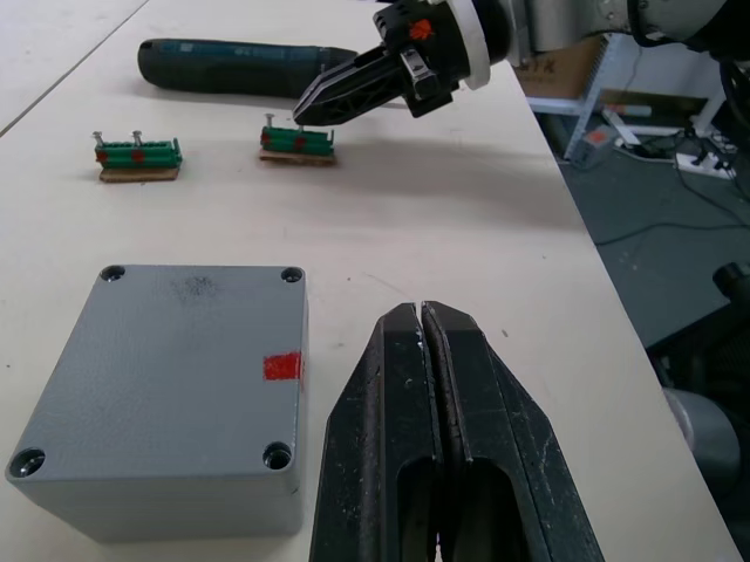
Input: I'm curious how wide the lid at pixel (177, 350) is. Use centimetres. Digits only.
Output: 7.1
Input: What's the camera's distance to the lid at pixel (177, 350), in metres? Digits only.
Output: 0.139
